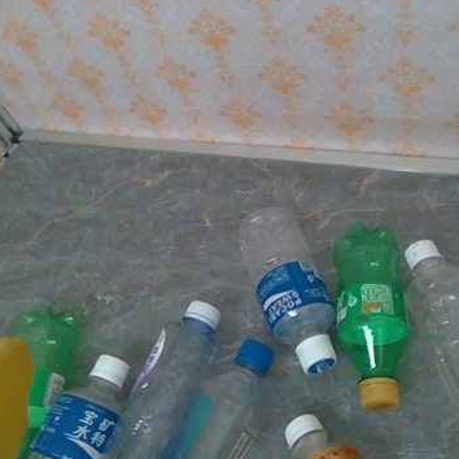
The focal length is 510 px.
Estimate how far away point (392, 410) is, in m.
0.420
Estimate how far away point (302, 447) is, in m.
0.388
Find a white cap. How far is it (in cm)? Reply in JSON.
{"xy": [110, 368], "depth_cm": 44.9}
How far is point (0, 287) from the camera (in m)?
0.596
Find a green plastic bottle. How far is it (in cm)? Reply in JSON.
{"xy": [51, 333], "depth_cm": 48.0}
